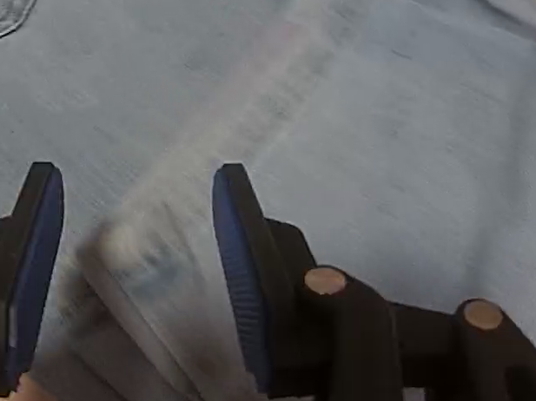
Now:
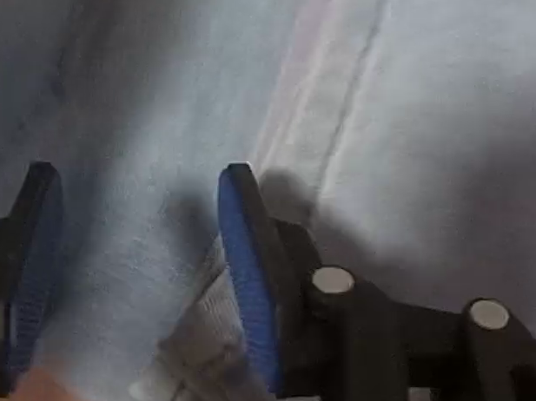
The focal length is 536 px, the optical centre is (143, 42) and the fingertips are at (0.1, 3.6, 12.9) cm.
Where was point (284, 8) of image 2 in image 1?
[243, 29]
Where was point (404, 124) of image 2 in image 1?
[328, 141]
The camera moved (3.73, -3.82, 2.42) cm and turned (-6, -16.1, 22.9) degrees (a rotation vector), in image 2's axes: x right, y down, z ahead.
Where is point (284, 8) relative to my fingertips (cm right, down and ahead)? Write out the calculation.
Same point in image 1: (243, 29)
Lens distortion: small
With the camera's turn undone = (243, 29) rotated by (6, 16.1, -22.9) degrees = (383, -105)
Parallax in y = -105 - 8 = -113 px
Pixels from centre = -105 - 42 = -147 px
Depth = (focal length × move down - pixels from centre × move ahead) / parallax = (536 × (-3.82) - (-147) × 2.42) / (-113) = (-2047.52 - (-355.74)) / (-113) = -1691.78 / (-113) = 15.0 cm
Right of the camera = (x - centre x) × depth / focal length = (284 - 143) × 15.0 / 536 = 3.9 cm
Down from the camera = (y - centre y) × depth / focal length = (8 - 42) × 15.0 / 536 = -1.0 cm
From the fingertips = (right, down, depth) - fingertips = (3.9, -1.0, 15.0) - (0.1, 3.6, 12.9) = (3.8, -4.6, 2.1) cm
Between the fingers? no
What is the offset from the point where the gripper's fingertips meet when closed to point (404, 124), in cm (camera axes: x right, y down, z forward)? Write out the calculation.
Same point in image 1: (328, 141)
Lens distortion: large, but it has little effect on this depth
With the camera's turn undone = (328, 141) rotated by (6, 16.1, -22.9) degrees = (532, -28)
Parallax in y = -28 - 124 = -152 px
Pixels from centre = -28 - 42 = -70 px
Depth = (focal length × move down - pixels from centre × move ahead) / parallax = (536 × (-3.82) - (-70) × 2.42) / (-152) = (-2047.52 - (-169.4)) / (-152) = -1878.12 / (-152) = 12.4 cm
Right of the camera ≈ 6.7 cm
Down from the camera ≈ 2.1 cm
From the fingertips = (right, down, depth) - fingertips = (6.7, 2.1, 12.4) - (0.1, 3.6, 12.9) = (6.6, -1.5, -0.5) cm
Between the fingers? no
